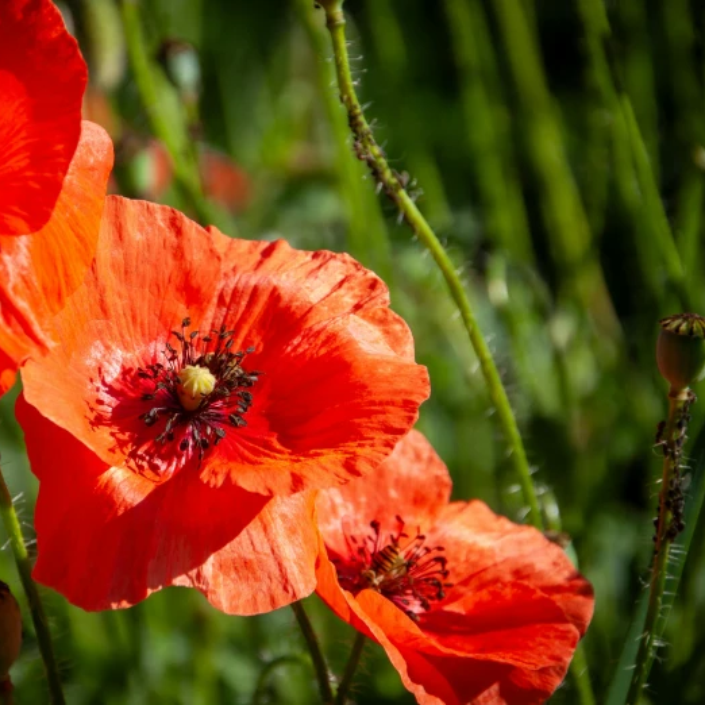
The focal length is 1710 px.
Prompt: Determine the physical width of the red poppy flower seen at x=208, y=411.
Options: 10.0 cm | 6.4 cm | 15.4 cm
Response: 6.4 cm

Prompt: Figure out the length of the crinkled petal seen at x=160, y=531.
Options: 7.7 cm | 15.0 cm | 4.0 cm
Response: 4.0 cm

